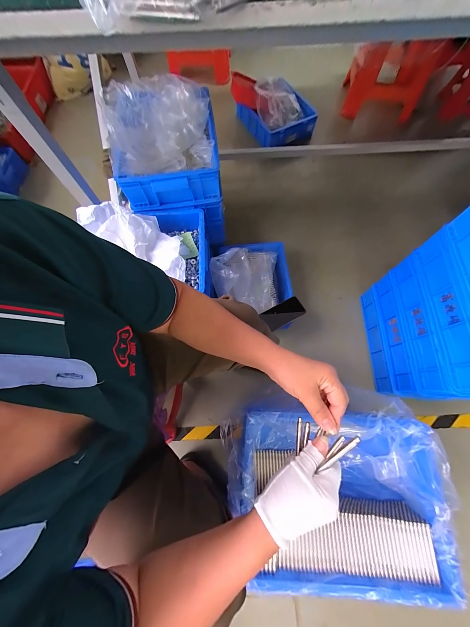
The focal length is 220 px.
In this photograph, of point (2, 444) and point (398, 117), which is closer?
point (2, 444)

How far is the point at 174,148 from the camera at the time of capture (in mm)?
663

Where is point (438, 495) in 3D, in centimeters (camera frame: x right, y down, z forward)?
(39.2, 35.1, 42.5)

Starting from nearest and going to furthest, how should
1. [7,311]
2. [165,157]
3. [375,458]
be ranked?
[7,311] → [375,458] → [165,157]

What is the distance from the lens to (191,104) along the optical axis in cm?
69.0

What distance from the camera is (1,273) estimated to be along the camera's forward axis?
0.154m

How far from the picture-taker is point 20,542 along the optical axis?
0.471ft

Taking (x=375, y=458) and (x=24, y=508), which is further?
(x=375, y=458)

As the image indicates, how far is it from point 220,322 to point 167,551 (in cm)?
31.1

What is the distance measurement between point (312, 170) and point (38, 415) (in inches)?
60.29

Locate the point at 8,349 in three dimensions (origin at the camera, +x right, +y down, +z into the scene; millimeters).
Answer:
(-142, 23, 139)

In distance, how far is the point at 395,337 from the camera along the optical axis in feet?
2.392

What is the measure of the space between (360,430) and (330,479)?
290mm

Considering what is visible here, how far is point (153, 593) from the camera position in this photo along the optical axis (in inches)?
10.21

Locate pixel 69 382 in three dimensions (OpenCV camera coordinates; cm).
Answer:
(-12.8, 5.4, 17.1)

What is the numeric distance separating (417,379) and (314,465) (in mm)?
564

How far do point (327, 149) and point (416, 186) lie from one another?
777mm

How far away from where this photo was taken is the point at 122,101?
0.660m

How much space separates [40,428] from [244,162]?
4.015 ft

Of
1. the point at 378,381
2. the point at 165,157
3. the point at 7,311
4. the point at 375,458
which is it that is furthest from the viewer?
the point at 378,381

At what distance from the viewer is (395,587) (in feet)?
1.344

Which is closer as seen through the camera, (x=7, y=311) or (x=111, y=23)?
(x=7, y=311)

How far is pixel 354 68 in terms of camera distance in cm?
128.6
